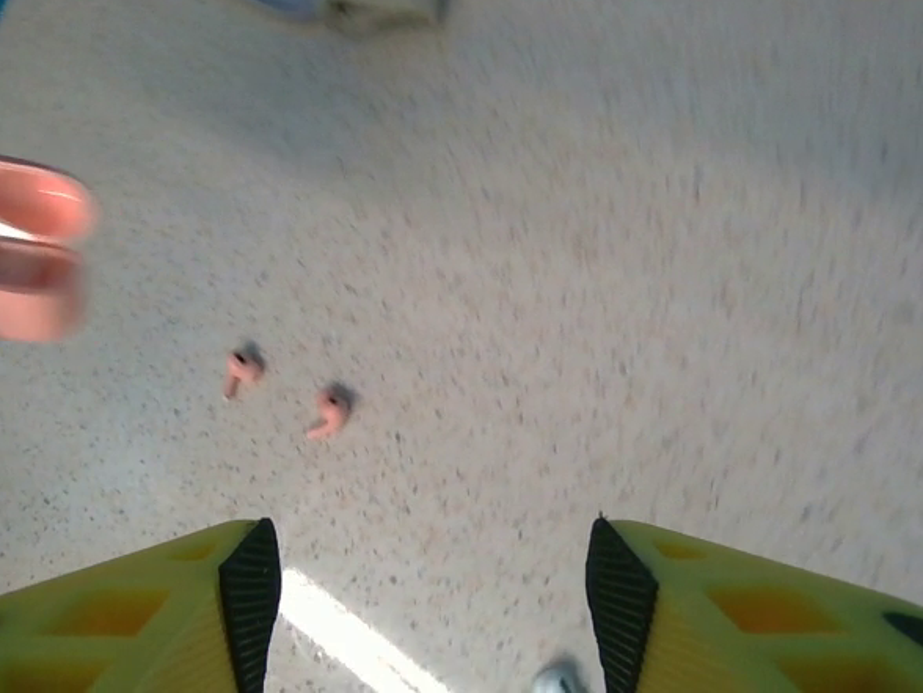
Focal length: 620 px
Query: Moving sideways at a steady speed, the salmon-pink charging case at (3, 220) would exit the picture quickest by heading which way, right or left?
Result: left
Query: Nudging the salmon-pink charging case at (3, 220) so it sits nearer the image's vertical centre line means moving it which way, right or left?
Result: right
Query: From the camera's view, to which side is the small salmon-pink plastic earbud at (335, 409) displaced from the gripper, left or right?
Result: left
